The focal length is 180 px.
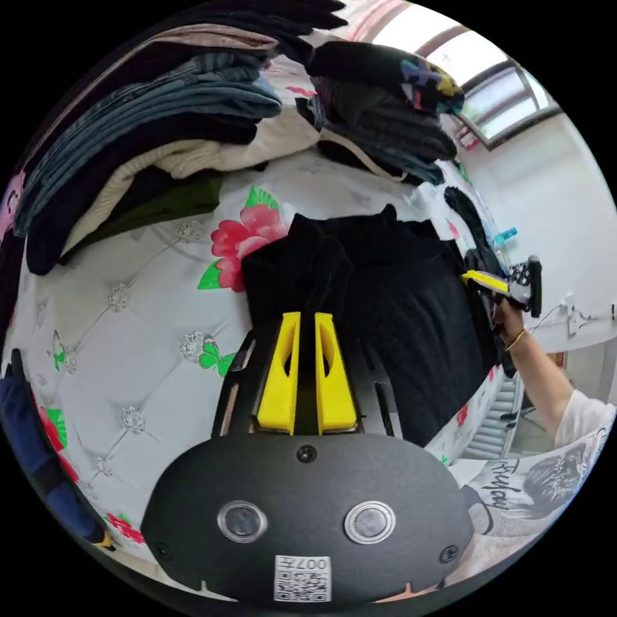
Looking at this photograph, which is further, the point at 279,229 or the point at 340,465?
the point at 279,229

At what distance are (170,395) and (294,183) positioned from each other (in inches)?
13.84

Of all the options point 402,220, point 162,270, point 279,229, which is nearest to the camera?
point 162,270

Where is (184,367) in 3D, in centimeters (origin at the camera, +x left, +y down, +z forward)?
(13.9, 5.8, 16.3)

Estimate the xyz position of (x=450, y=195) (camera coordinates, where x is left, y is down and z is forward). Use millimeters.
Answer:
(-622, -532, 558)

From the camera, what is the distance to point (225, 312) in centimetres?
19.1

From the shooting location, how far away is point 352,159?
12.32 inches

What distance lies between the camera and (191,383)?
0.534 ft

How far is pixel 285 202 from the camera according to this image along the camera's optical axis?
0.245 m

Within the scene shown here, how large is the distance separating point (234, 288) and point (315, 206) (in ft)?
0.610

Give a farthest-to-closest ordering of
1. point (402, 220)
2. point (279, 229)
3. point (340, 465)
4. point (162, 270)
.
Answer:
point (402, 220) > point (279, 229) > point (162, 270) > point (340, 465)

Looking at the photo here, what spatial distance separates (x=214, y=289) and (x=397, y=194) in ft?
1.556

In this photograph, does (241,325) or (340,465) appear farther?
(241,325)

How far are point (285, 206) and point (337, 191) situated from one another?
0.121 m

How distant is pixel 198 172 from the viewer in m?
0.172

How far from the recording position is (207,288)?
18.7cm

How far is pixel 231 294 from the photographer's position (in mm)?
197

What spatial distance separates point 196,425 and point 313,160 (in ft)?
1.557

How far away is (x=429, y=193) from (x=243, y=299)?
2.315 feet

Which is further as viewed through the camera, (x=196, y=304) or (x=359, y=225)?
(x=359, y=225)

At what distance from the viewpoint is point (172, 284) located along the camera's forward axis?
0.562ft

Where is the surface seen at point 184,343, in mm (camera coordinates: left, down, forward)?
(139, 33, 168)

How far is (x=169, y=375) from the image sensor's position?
0.507 ft
